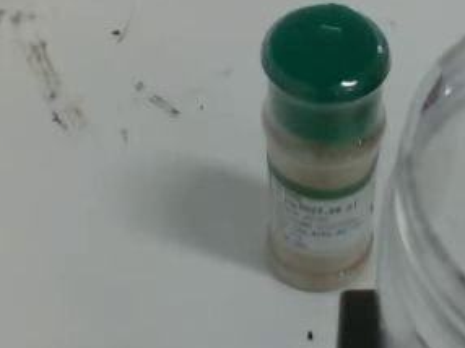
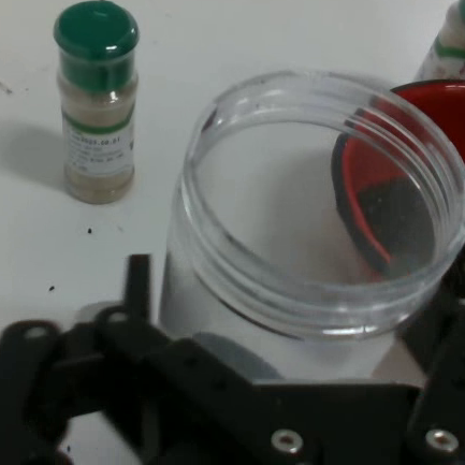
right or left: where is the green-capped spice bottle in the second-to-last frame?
Right.
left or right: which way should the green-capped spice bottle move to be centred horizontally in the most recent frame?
Right.
